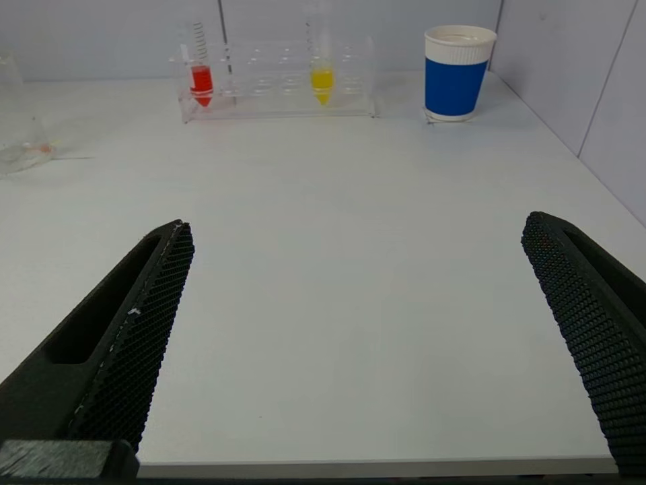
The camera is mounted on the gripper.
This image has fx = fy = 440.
| camera depth of point x=265, y=422 (centimetres) | 23 |
| point x=439, y=349 or point x=140, y=28 in front | point x=439, y=349 |
| closer: point x=37, y=82 or point x=70, y=149 | point x=70, y=149 |
| depth reading for point x=275, y=209 (centimetres) | 38 |
| point x=216, y=419 depth estimate (centimetres) | 23 |
